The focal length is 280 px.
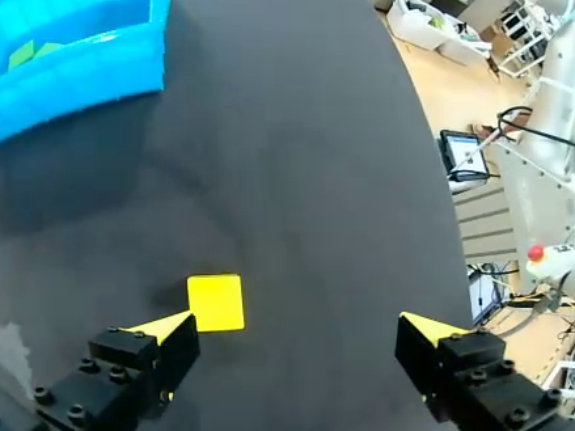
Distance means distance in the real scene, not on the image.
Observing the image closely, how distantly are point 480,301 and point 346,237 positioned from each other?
2.912 feet

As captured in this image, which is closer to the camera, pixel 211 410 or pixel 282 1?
pixel 211 410

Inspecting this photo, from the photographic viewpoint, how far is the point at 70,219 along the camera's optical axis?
15.2 cm

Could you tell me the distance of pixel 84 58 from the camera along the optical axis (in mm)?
114

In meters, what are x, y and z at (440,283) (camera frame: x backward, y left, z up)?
(-0.221, -0.141, -0.063)

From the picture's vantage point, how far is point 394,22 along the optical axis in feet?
4.355

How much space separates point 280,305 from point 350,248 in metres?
0.067

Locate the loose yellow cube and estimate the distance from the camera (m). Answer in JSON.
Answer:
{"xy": [216, 301], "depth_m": 0.143}

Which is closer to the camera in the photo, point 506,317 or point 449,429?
point 449,429

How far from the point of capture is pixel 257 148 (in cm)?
19.9

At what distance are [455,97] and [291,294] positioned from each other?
1867mm

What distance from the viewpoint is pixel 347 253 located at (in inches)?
7.92

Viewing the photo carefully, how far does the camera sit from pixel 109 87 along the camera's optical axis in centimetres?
15.3

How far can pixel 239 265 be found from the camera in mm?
179

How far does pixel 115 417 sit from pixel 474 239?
0.628m

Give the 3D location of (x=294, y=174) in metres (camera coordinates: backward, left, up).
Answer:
(-0.202, -0.005, 0.030)

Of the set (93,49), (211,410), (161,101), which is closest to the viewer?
(93,49)

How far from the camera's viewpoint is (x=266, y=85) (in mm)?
211
